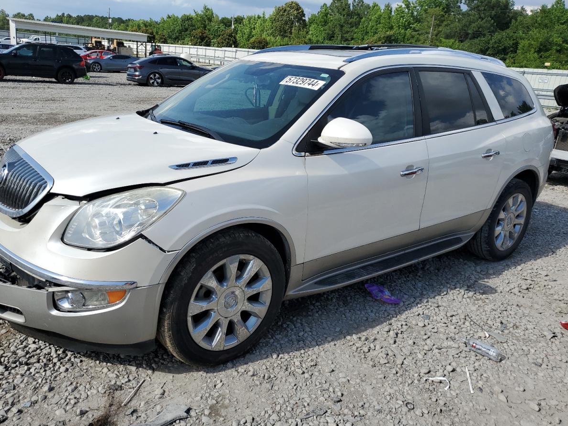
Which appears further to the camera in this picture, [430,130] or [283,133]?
[430,130]

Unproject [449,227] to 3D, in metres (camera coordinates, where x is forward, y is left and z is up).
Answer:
(4.54, -1.44, -0.12)

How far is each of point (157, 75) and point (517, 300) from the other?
21958 mm

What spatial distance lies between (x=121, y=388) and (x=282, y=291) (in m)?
1.12

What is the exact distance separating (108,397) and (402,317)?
2235 millimetres

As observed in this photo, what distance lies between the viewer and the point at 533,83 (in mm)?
26303

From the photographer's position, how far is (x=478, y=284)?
4.75 m

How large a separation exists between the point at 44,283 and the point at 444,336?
2720 millimetres

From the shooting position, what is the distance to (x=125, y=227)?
2.67 metres

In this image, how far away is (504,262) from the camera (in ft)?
17.5

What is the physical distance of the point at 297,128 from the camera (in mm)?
3359

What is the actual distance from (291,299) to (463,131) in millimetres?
2002

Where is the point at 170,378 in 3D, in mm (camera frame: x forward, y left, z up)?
(3066, 670, -981)

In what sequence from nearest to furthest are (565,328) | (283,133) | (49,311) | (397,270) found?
(49,311) → (283,133) → (565,328) → (397,270)

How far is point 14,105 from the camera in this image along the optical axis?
535 inches

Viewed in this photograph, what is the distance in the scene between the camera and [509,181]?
4942mm

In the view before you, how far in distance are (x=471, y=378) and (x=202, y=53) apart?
54670 mm

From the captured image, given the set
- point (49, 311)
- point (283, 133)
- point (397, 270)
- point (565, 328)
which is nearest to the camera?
point (49, 311)

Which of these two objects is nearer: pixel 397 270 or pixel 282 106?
pixel 282 106

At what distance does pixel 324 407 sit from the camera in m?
2.95

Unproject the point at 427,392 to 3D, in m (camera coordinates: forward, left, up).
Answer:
(3.17, -0.87, -1.09)

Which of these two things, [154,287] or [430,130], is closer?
[154,287]

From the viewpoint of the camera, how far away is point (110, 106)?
15.1 m
